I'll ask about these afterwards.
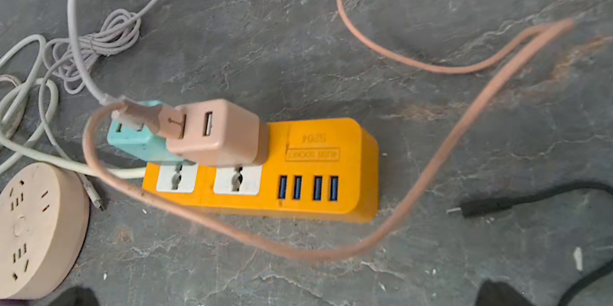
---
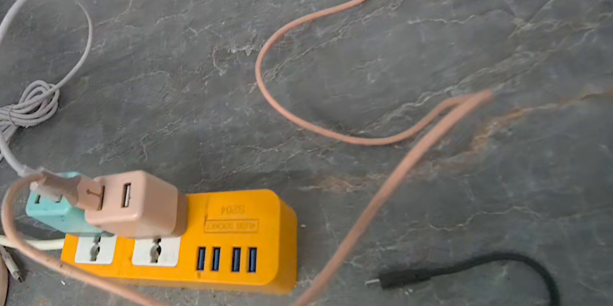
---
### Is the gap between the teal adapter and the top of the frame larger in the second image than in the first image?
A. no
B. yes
B. yes

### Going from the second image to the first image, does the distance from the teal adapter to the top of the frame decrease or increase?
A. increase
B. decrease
B. decrease

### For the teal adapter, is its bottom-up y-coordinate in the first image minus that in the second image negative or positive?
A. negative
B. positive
B. positive

